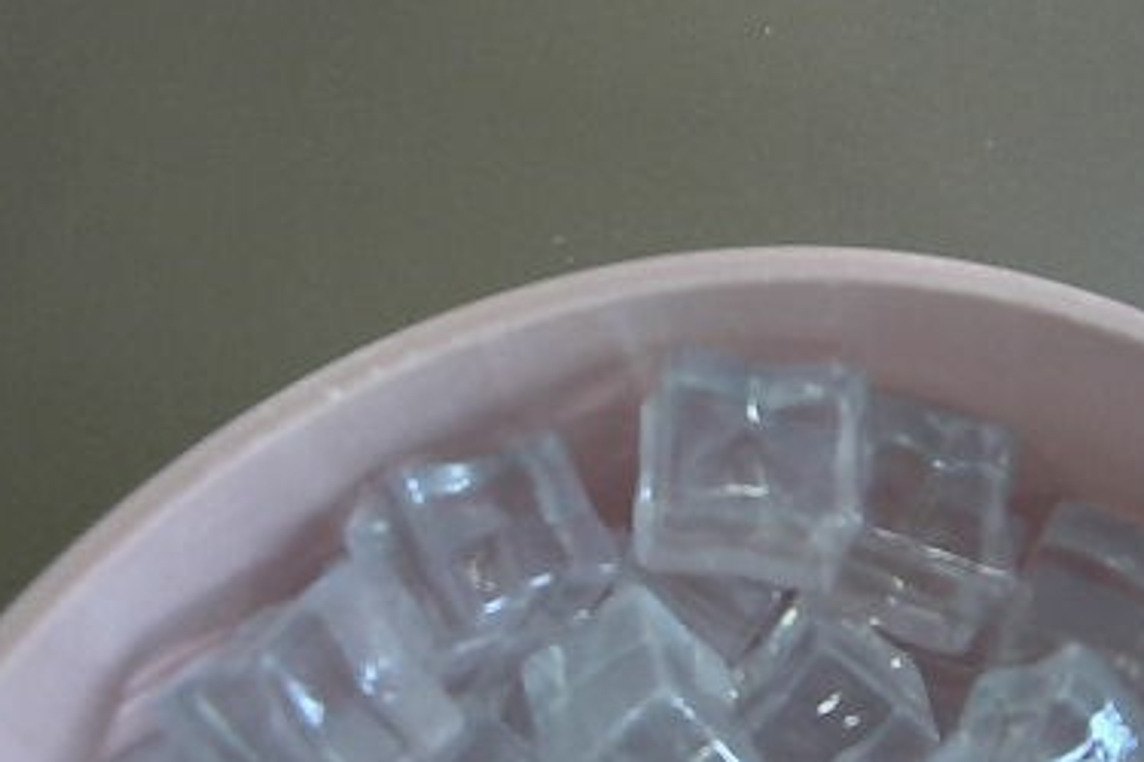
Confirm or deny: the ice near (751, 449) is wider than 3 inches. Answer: no
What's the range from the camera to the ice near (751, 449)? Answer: 166 millimetres
